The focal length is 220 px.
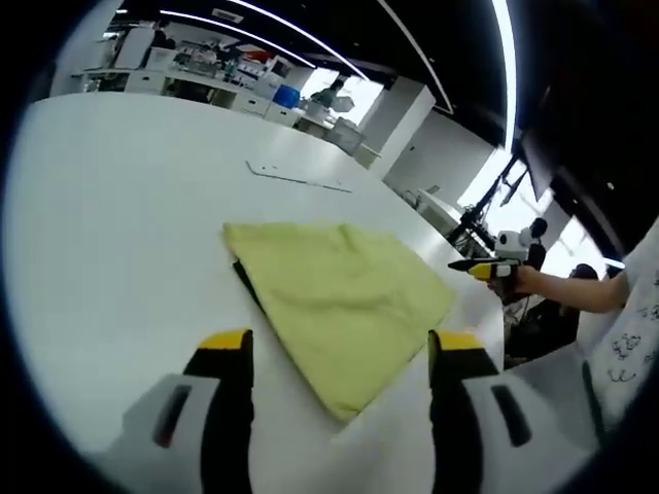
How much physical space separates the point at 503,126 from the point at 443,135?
5.471 feet

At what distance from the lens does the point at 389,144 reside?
13.536 ft

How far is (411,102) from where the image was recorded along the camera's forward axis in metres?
3.619

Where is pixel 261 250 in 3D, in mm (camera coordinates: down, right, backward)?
(10, -82, -218)

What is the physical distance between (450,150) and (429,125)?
0.887m

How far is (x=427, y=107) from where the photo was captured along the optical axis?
12.817 feet

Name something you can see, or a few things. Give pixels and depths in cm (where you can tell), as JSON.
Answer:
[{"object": "folded yellow-green garment", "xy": [340, 309], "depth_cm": 21.5}, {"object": "white table", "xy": [114, 237]}]

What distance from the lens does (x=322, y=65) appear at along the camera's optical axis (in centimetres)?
548.9

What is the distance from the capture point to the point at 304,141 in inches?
32.62

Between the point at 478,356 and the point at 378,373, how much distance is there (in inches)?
4.99

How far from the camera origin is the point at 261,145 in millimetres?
506

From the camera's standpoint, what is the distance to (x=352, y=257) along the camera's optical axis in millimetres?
307

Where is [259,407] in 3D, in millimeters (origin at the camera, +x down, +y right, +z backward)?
(109, -52, -104)

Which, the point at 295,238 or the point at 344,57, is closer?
the point at 295,238

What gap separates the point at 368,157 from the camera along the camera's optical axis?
3.715 meters

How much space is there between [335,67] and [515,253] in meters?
7.548

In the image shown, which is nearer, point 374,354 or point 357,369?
point 357,369

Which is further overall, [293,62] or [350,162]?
[293,62]
